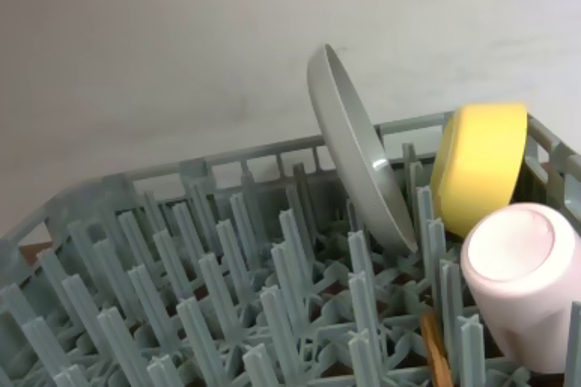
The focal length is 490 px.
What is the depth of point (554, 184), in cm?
38.1
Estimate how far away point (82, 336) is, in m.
0.412
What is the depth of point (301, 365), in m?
0.333
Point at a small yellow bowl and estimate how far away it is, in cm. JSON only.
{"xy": [477, 164], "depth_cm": 35.2}
